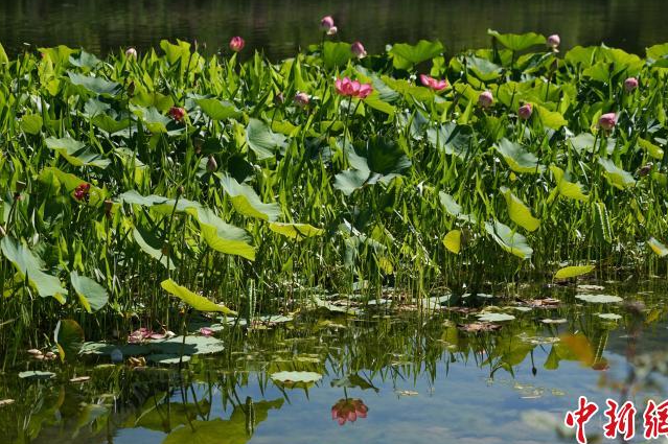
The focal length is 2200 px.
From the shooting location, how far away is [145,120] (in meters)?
6.68

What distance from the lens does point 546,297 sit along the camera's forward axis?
20.1 ft

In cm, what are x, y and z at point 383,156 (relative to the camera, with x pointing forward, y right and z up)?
(625, 14, 19)

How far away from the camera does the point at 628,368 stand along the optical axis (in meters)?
4.88

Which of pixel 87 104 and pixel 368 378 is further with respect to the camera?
pixel 87 104

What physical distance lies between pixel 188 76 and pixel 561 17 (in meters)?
20.5

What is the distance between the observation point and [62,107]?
23.9 feet

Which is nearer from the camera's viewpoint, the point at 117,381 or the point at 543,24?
the point at 117,381

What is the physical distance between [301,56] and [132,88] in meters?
2.44

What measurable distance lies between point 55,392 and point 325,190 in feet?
6.72

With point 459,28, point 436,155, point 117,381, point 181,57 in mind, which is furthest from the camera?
point 459,28

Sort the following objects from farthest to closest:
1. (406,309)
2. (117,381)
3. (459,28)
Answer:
(459,28), (406,309), (117,381)

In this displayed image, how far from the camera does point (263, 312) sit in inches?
228

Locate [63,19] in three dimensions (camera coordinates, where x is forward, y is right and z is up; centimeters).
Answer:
(2607, -321, 240)

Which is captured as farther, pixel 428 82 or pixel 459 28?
pixel 459 28

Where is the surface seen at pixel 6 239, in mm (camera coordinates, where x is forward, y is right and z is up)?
(4671, -695, -38)

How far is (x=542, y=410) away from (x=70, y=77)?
352cm

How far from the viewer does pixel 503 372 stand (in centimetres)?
493

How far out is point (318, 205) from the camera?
6278 millimetres

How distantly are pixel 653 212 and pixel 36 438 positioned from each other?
3.07m

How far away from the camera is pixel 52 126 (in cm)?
677

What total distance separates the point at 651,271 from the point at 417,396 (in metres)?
2.03

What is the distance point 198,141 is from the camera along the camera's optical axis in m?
6.57
